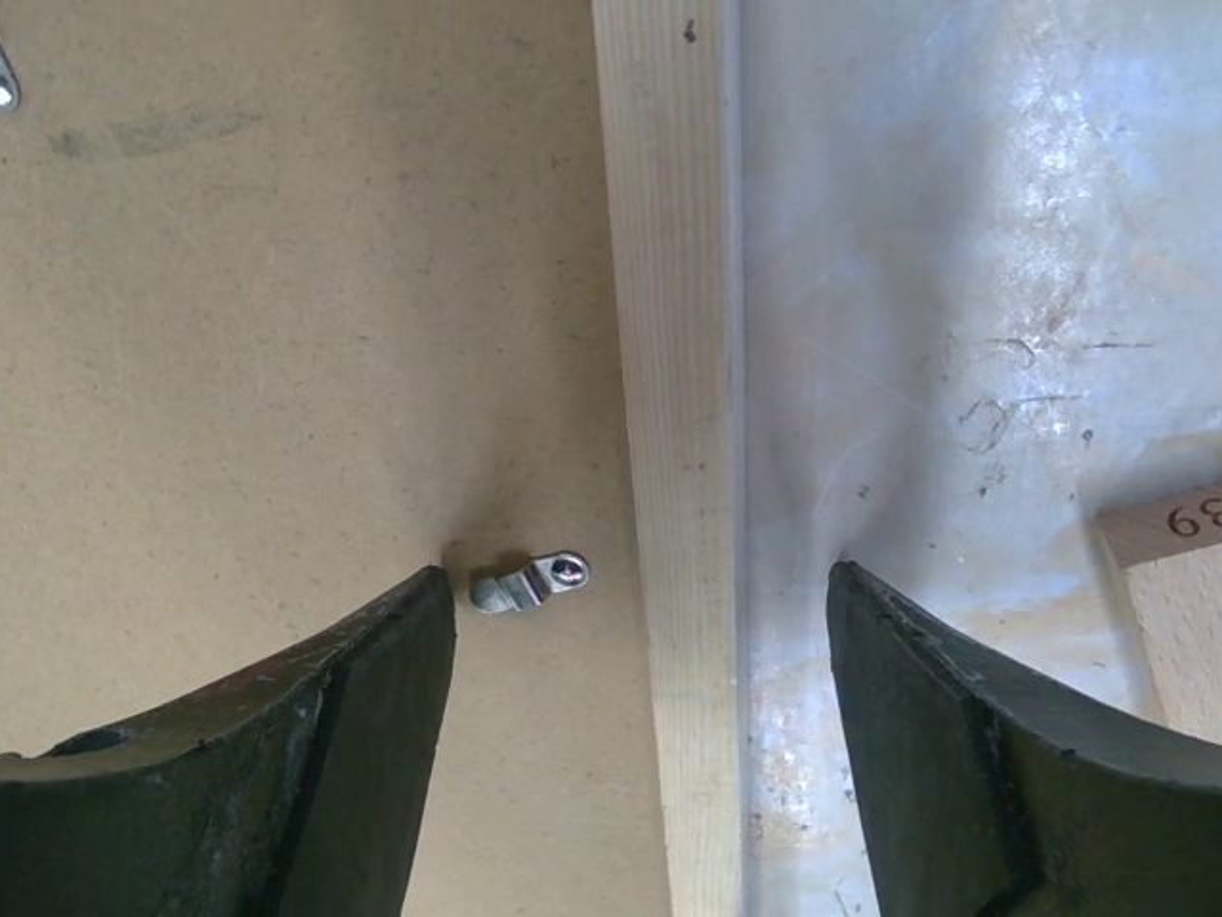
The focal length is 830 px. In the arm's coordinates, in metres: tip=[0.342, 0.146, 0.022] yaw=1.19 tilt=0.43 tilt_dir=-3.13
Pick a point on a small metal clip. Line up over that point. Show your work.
Small metal clip: pixel (552, 574)
Going straight down, the gripper lands at: (646, 563)
Offset right in the image ≈ -0.018 m
Offset up in the image ≈ -0.005 m
Image right, in the arm's axes = (cos(yaw), sin(yaw)) = (cos(1.19), sin(1.19)) = (0.372, 0.928)
Image up, in the arm's axes = (-sin(yaw), cos(yaw)) = (-0.928, 0.372)
Move = offset right × image right + offset up × image up = -0.018 × (0.372, 0.928) + (-0.005) × (-0.928, 0.372) = (-0.002, -0.019) m
New position = tip + move = (0.342, 0.146) + (-0.002, -0.019) = (0.340, 0.127) m
Distance to move = √((-0.002)² + (-0.019)²) = 0.019 m
Lined up before the move (within 0.02 m)? 0.019 < 0.02, so yes
